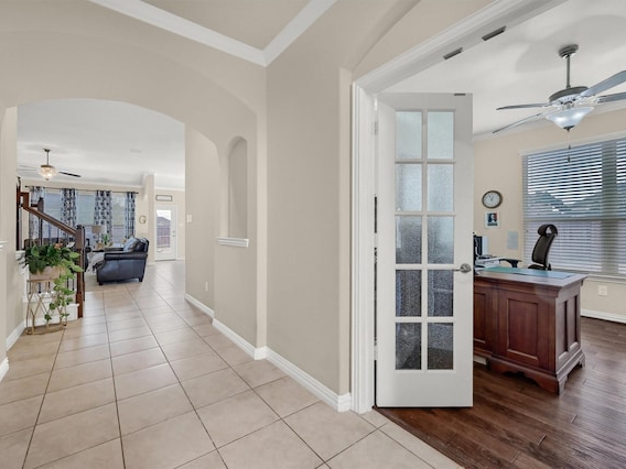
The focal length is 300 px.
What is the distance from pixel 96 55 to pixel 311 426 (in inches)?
113

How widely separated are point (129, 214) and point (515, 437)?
36.2ft

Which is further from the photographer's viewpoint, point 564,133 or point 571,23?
point 564,133

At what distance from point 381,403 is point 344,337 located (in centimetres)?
50

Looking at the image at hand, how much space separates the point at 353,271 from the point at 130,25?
2.24 metres

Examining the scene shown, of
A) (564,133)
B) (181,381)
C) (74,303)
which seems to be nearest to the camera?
(181,381)

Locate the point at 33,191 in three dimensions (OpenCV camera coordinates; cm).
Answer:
(-820, -127, 845)

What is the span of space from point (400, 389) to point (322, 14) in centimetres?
255

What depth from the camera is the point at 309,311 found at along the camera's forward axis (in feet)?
7.21

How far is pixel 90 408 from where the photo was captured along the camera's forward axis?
186 cm

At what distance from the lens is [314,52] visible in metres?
2.14

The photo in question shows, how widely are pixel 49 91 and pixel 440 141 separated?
3.03 metres

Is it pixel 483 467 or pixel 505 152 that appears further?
pixel 505 152

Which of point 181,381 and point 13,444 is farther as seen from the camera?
point 181,381

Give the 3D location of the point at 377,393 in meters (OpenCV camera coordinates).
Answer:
(0.41, 1.04, 2.00)

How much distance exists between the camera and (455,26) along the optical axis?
1439 mm

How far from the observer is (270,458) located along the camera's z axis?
152 cm

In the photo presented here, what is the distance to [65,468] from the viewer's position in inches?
54.6

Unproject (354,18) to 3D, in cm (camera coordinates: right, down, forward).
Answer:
(24, -131, 185)

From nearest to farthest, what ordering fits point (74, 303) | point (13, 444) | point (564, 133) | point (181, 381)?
point (13, 444)
point (181, 381)
point (74, 303)
point (564, 133)

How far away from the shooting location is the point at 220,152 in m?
3.28

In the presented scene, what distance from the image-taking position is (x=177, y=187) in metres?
10.6

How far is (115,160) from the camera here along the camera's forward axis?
7107 mm
